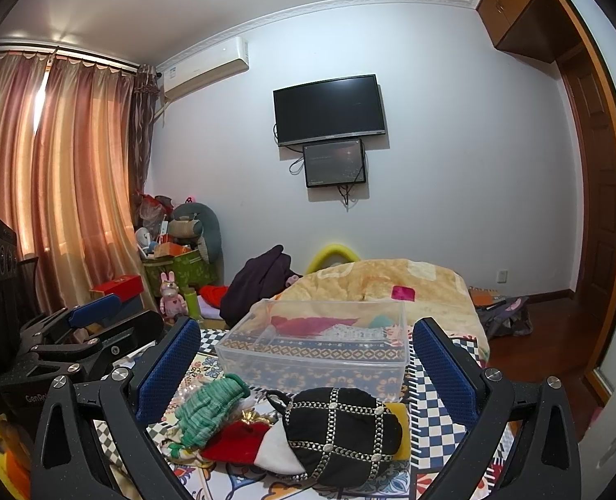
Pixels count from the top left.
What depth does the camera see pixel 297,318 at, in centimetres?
45.3 centimetres.
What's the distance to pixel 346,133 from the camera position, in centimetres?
149.6 centimetres.
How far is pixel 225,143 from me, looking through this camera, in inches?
70.6 inches.
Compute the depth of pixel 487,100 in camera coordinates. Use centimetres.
122.1 centimetres.
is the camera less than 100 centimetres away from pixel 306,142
No.
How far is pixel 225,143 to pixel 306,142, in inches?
26.7 inches.
